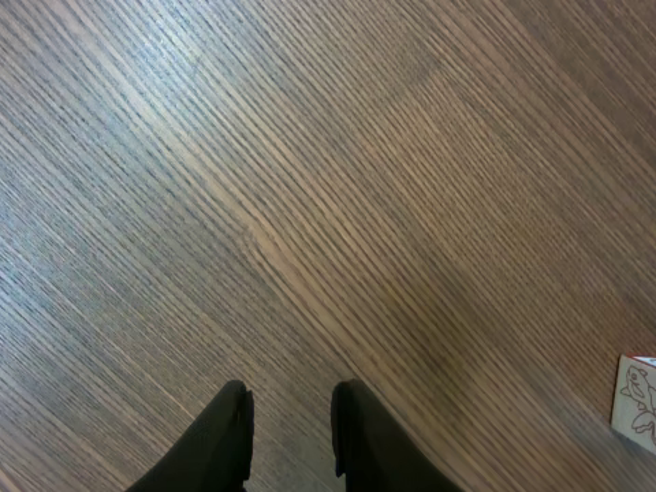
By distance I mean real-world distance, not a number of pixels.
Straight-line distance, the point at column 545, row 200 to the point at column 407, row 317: 70 millimeters.
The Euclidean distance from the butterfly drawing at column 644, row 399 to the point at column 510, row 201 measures 88 millimeters.
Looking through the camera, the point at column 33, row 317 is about 154 millimeters away.
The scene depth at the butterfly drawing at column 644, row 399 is 170 millimeters.
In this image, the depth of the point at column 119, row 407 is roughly 160 millimeters.
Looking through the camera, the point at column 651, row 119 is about 180 millimeters away.
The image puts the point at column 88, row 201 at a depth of 154 millimeters.
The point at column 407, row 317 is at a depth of 173 millimeters.
